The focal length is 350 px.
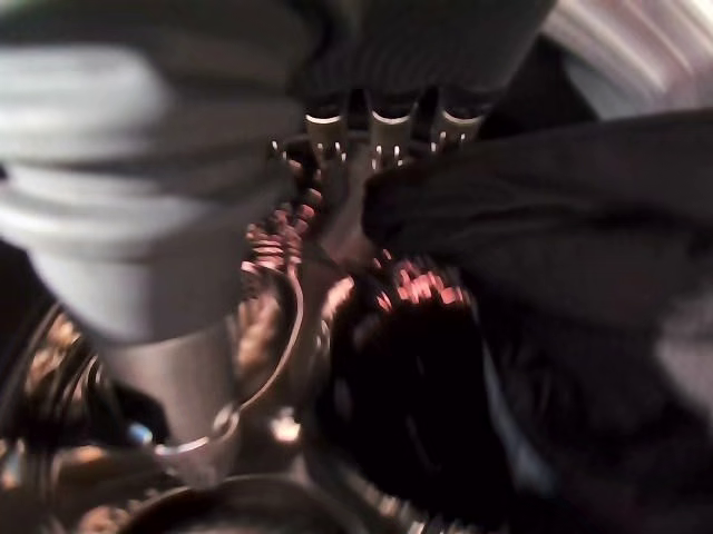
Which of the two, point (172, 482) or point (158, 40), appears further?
point (172, 482)

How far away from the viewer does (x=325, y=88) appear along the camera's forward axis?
0.076 m

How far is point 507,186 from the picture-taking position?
0.408 feet

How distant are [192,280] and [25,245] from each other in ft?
0.089

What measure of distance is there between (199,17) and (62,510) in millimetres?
232

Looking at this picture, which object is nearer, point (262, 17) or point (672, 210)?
point (262, 17)

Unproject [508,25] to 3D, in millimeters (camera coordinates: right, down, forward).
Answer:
(31, -48, 66)

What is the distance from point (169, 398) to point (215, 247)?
4.3cm

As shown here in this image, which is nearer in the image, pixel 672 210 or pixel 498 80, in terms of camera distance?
pixel 498 80

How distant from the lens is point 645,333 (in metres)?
0.152

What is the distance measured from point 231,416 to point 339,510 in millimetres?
133

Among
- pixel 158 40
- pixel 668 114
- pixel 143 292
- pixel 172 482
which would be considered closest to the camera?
pixel 158 40

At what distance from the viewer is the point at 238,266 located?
0.264ft

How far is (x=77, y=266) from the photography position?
6.3 cm

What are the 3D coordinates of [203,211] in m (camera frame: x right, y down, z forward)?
(-0.025, -0.013, 0.064)

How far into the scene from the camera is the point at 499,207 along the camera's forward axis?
0.430ft

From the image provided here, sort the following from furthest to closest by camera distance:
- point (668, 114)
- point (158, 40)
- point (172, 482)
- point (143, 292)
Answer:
point (172, 482), point (668, 114), point (143, 292), point (158, 40)

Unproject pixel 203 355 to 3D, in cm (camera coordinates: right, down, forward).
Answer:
(-3.3, 1.7, 8.5)

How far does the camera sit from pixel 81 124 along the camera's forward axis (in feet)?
0.163

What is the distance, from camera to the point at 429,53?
0.229 feet

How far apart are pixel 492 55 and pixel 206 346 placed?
8.9 cm

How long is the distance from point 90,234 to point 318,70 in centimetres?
5.2

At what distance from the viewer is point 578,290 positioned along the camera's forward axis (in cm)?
14.7
